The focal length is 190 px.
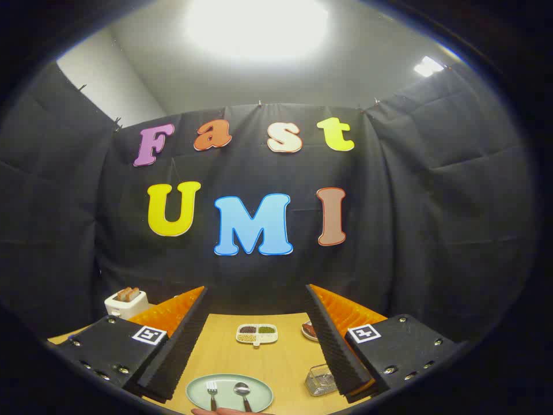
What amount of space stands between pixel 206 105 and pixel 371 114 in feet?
6.640

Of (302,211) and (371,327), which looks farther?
(302,211)

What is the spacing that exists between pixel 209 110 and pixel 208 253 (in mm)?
984

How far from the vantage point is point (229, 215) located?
0.844 metres

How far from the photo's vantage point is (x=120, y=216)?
0.828 meters

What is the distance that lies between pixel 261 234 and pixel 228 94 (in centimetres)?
208.4

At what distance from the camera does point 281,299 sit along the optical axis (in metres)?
0.780

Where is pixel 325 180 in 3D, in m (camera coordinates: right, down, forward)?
(0.243, -0.155, 0.907)

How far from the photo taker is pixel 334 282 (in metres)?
0.806

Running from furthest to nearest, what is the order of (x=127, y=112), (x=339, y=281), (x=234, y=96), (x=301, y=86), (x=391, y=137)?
(x=234, y=96), (x=301, y=86), (x=127, y=112), (x=391, y=137), (x=339, y=281)

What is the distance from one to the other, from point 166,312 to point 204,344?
0.617 meters

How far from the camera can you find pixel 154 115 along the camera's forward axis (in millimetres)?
1789

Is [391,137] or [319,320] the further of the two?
[391,137]

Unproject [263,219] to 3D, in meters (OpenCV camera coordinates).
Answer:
(-0.058, 0.061, 0.845)

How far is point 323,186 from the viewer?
899 millimetres

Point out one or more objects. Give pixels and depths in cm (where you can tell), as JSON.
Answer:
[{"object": "fork", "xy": [212, 392]}, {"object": "wire cutlery holder", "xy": [320, 380]}, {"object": "pale green plate", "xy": [257, 389]}, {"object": "table", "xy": [226, 351], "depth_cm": 42.4}, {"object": "divided white dish", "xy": [256, 334], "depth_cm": 54.4}, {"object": "white toaster", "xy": [126, 308], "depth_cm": 39.0}]

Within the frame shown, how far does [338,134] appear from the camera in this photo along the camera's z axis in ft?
3.201

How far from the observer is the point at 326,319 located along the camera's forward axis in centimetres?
9.1
